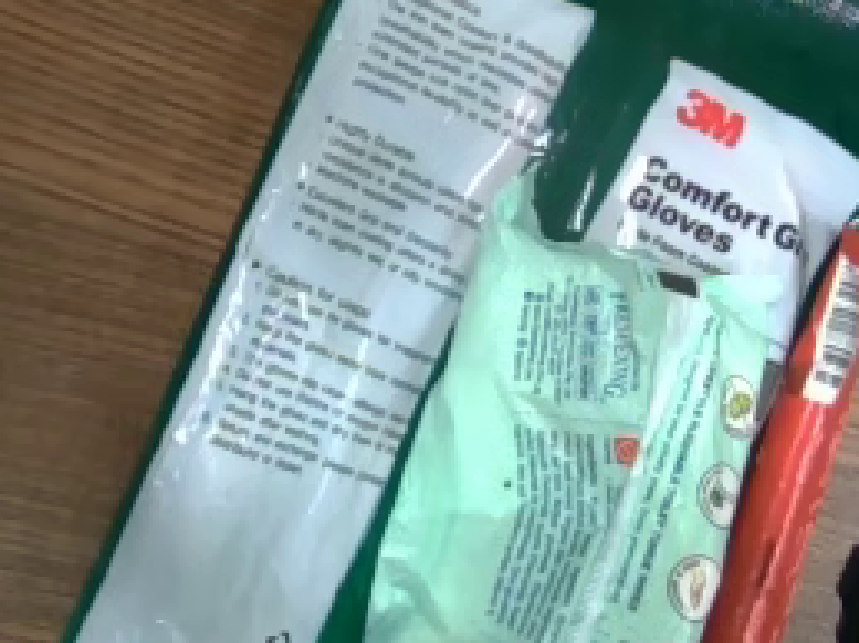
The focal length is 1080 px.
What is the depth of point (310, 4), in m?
0.236
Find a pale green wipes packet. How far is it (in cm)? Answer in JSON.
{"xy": [548, 571], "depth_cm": 19.8}
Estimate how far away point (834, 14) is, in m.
0.247
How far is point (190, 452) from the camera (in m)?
0.214
